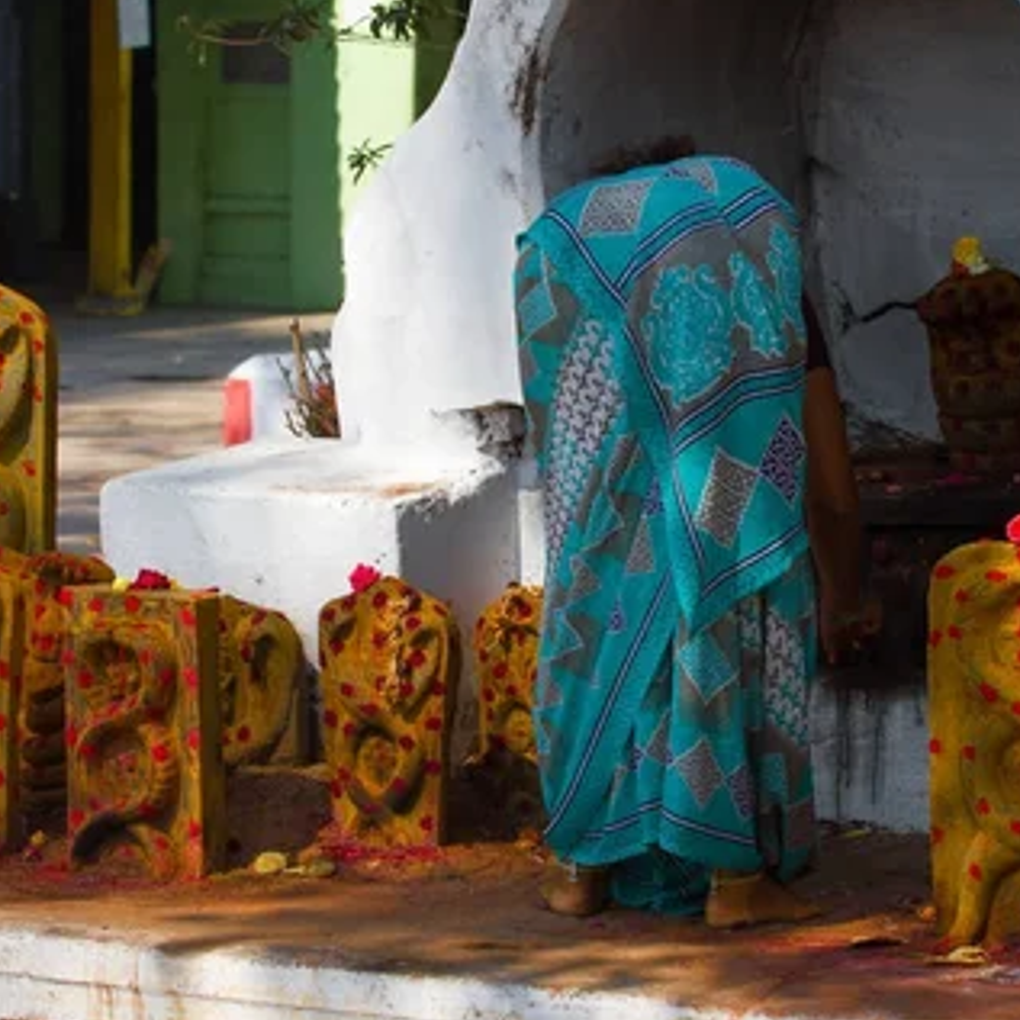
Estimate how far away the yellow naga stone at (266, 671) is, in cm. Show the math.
Edges: (262, 606), (268, 766)
Real size ≈ 30.7 cm
Size in pixels = √((268 - 262)² + (766 - 606)²) = 160 px
Focal length ≈ 5130 px
Depth = focal length · real size / size in pixels = 5130 · 30.7 / 160 = 984.3 cm
